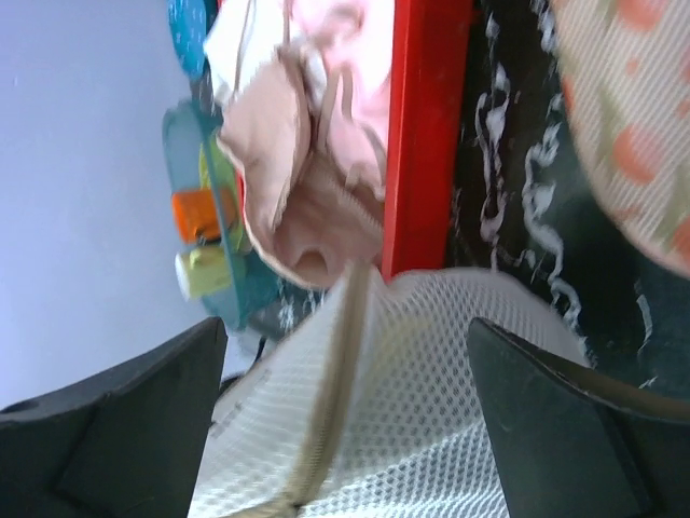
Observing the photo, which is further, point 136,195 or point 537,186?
point 136,195

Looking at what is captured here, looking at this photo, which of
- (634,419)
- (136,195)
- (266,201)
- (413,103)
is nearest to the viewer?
(634,419)

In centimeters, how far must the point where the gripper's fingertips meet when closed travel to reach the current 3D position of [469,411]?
6.6

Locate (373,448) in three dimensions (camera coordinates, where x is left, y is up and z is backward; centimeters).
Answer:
(-0.9, -6.7, -15.3)

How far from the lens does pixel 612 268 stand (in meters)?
0.255

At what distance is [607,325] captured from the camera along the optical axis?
266 mm

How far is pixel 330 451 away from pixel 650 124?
0.689ft

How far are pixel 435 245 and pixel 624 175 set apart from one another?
149 mm

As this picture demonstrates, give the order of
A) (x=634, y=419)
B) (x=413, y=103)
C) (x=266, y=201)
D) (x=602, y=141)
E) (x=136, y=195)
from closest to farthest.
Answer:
(x=634, y=419) → (x=602, y=141) → (x=413, y=103) → (x=266, y=201) → (x=136, y=195)

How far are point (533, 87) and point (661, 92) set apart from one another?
3.29 inches

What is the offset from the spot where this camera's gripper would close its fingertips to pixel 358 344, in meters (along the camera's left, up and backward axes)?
(-0.005, -0.011, -0.012)

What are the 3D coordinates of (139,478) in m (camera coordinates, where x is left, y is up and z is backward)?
(0.044, -0.045, -0.087)

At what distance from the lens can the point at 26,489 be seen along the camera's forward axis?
0.197ft

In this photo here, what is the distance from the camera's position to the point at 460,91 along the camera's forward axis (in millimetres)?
300

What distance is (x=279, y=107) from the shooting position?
370 mm

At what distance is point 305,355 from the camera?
16.2cm

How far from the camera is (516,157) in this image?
28.8cm

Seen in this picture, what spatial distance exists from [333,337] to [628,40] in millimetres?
194

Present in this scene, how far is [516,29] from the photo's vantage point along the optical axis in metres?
0.265

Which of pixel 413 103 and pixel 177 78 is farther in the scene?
pixel 177 78

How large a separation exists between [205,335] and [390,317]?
7.5 centimetres

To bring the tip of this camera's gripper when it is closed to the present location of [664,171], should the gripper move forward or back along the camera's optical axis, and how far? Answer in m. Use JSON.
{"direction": "forward", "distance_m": 0.054}

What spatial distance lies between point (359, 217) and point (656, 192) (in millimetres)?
222

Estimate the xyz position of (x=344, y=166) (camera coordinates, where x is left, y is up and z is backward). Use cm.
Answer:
(0.4, 8.4, -36.8)

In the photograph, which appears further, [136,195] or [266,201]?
[136,195]

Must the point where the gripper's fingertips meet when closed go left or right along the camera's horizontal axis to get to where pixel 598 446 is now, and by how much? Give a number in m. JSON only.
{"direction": "right", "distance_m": 0.044}

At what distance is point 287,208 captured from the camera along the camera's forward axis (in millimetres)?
381
